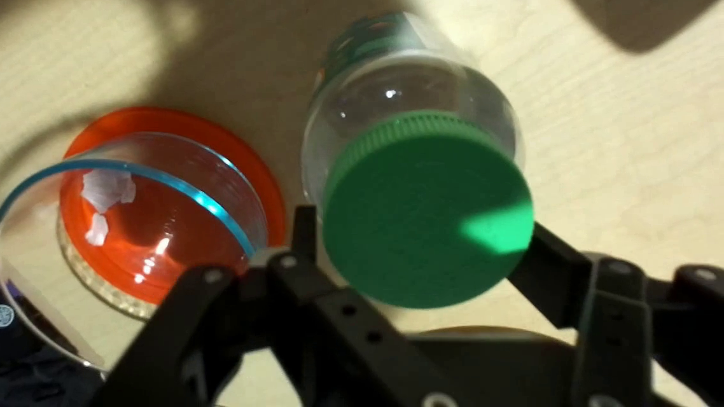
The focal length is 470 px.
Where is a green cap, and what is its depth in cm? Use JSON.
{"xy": [428, 215], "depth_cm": 13.2}
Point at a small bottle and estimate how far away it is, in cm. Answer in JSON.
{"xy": [414, 183], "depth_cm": 12.8}
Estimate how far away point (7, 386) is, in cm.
65.8
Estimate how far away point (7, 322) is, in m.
0.579
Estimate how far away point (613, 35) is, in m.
0.257
